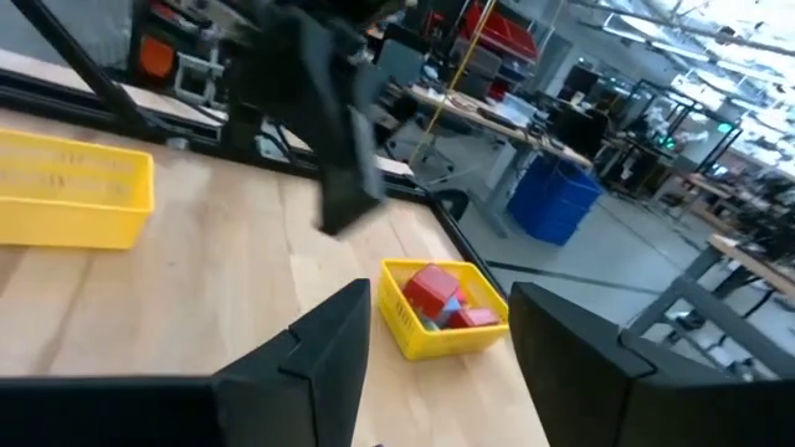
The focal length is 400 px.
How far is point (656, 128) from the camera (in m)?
5.000
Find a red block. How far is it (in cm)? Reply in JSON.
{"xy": [431, 286], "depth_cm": 42.6}
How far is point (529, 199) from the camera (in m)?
3.352
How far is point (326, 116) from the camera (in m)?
0.209
